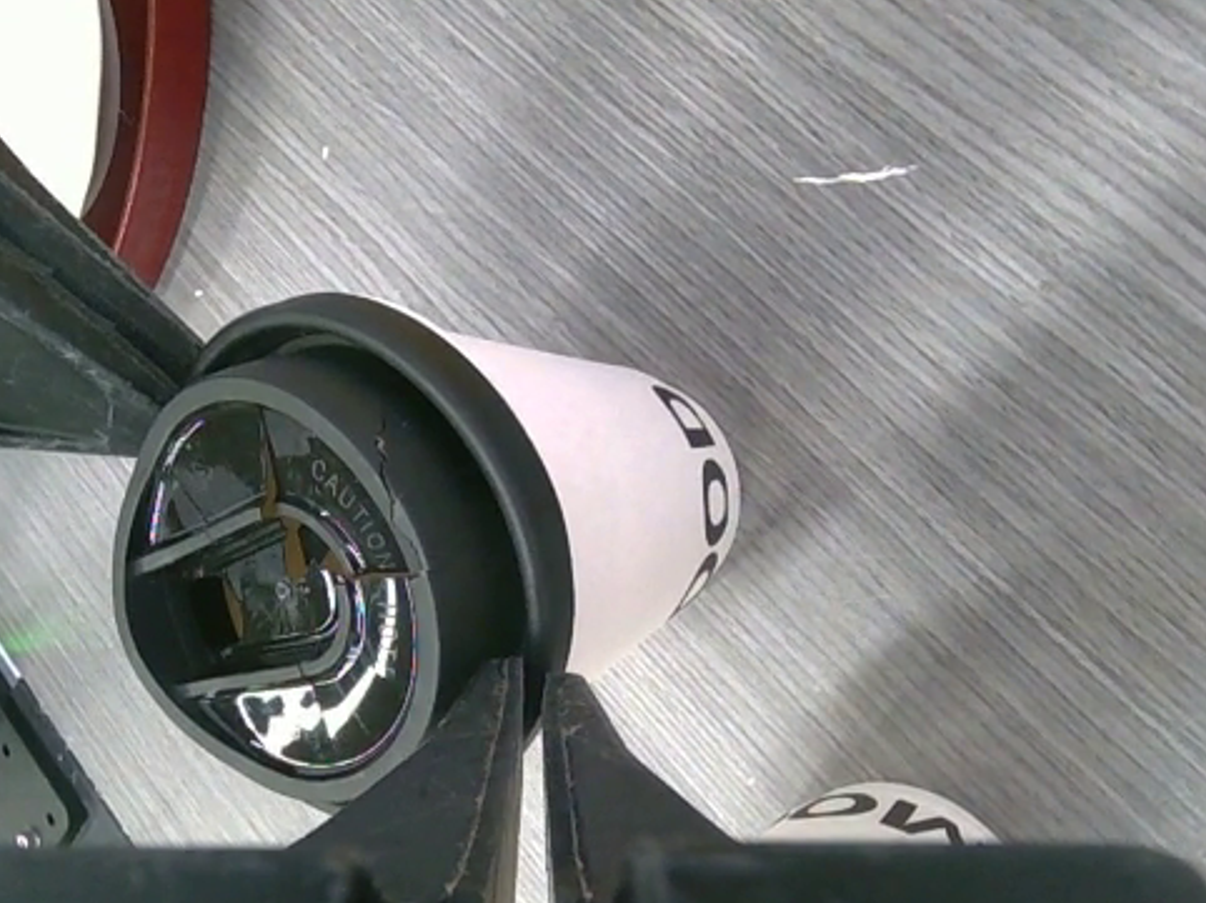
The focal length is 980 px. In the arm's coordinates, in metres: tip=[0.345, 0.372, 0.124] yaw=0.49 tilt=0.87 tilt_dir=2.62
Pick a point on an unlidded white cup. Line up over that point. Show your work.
Unlidded white cup: pixel (871, 814)
Spot straight below the gripper: (643, 644)
Offset right in the picture: about 0.032 m
Offset up in the picture: about -0.044 m
Picture right, in the arm's axes = (cos(yaw), sin(yaw)) = (cos(0.49), sin(0.49)) = (0.882, 0.471)
Picture up, in the arm's axes = (-sin(yaw), cos(yaw)) = (-0.471, 0.882)
Move = offset right * picture right + offset up * picture up = 0.032 * (0.882, 0.471) + (-0.044) * (-0.471, 0.882) = (0.049, -0.024) m
New position = tip + move = (0.345, 0.372) + (0.049, -0.024) = (0.394, 0.348) m
Length of the move = sqrt(0.049^2 + (-0.024)^2) = 0.055 m
Already lined up (within 0.02 m)? 0.055 >= 0.02, so no
